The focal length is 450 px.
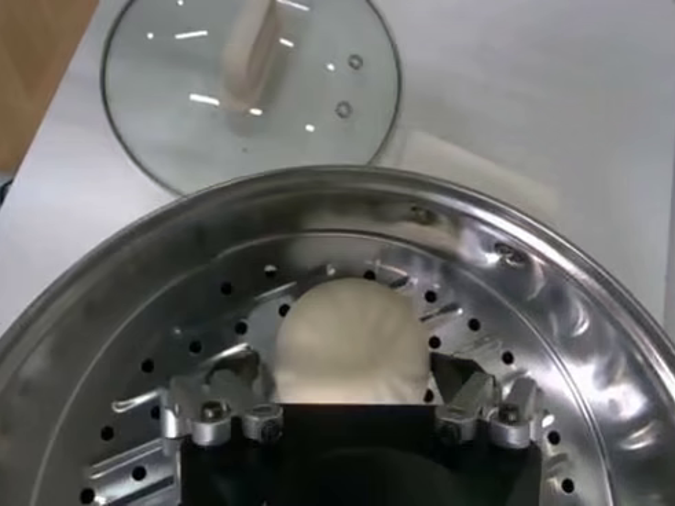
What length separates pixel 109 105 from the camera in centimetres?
41.3

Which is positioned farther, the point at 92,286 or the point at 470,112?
the point at 470,112

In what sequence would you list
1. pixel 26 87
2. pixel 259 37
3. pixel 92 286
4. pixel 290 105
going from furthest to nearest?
pixel 26 87 > pixel 290 105 > pixel 259 37 > pixel 92 286

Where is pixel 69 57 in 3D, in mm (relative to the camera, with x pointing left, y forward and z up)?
(755, 1237, 551)

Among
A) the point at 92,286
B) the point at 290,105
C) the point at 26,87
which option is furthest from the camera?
the point at 26,87

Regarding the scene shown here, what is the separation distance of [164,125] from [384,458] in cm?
37.2

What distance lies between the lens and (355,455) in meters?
0.140

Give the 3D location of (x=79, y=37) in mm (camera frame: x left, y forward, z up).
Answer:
(738, 1254, 613)

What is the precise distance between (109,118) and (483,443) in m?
0.417

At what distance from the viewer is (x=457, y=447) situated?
0.487 feet

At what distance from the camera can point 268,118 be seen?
42.4 cm

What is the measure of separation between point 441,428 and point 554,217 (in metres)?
0.336

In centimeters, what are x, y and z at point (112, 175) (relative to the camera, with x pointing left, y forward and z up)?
(20.3, 39.8, 7.0)

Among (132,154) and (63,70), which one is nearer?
(132,154)

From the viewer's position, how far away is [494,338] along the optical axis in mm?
251

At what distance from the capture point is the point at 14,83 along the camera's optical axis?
1.207m

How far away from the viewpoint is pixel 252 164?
16.18 inches

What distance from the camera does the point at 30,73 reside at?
1.217 metres

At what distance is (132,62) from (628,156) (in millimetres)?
496

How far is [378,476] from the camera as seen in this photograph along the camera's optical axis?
13.1 centimetres

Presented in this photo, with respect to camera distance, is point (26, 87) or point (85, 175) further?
point (26, 87)

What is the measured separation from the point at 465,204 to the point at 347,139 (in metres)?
0.215

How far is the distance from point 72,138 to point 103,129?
29 millimetres
